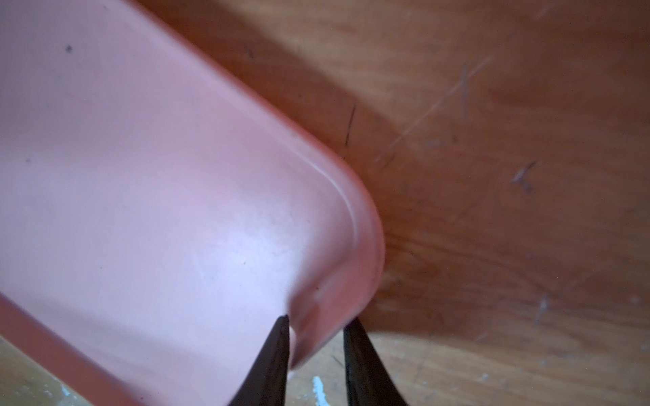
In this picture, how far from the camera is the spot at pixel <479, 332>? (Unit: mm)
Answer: Around 83mm.
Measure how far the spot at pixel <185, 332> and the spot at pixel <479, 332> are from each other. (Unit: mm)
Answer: Around 133mm.
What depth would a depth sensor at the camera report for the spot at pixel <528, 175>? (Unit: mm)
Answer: Around 64mm.
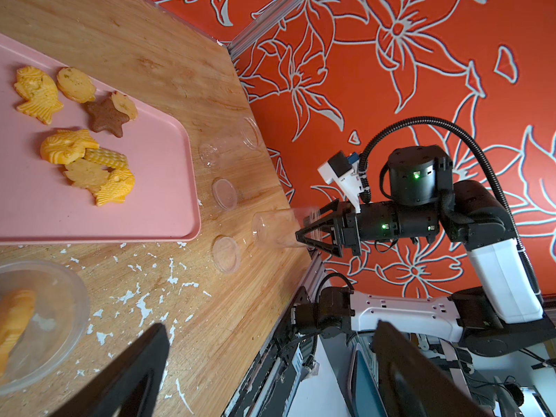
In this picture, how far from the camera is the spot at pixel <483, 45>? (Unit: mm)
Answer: Around 576mm.
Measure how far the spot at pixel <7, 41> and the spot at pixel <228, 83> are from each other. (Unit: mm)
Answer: Around 496mm.
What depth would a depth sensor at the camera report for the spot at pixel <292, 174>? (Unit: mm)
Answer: Around 851mm.
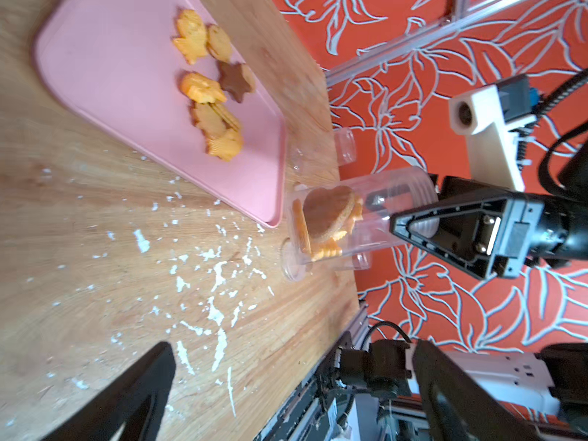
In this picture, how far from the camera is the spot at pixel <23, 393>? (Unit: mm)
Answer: Around 145mm.
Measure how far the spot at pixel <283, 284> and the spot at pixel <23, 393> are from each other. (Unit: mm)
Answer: Around 297mm.
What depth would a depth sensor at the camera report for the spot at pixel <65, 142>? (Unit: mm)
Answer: Around 177mm.
